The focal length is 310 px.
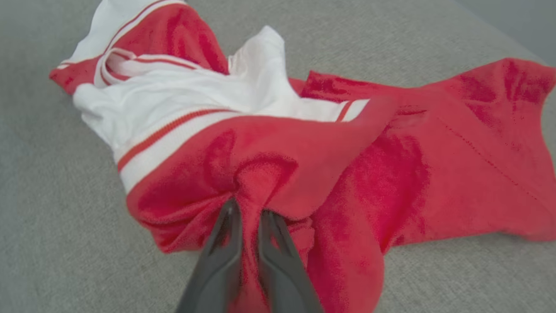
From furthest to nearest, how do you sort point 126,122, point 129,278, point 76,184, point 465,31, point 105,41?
point 465,31 > point 105,41 > point 76,184 > point 129,278 > point 126,122

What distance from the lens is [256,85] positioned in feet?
0.507

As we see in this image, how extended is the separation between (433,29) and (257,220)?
0.262m

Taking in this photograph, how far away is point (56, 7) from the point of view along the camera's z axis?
0.298 meters

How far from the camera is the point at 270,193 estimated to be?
99 millimetres

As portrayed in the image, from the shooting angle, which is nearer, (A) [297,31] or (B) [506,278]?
(B) [506,278]

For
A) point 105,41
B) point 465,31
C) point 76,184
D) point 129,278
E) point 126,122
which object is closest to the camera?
point 126,122

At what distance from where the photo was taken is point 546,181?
19.0 centimetres

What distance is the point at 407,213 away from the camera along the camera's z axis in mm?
175

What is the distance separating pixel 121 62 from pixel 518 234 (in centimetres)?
27.1

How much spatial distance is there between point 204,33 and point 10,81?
19.3 cm

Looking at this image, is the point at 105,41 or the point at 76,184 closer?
the point at 76,184

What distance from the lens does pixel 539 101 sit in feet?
0.715

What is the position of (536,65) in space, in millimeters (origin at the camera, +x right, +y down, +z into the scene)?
(164, -58, 218)

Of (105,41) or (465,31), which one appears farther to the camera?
(465,31)

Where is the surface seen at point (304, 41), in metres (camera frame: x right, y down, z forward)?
(0.021, -0.093, 0.263)

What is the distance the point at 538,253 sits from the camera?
18.4 centimetres

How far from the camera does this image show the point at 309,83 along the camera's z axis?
0.222 metres

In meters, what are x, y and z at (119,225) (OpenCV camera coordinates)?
(-0.102, 0.044, 0.186)

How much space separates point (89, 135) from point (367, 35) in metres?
0.235

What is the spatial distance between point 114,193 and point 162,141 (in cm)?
11.8

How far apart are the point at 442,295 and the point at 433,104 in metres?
0.105

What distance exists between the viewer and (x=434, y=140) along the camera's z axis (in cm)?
17.8
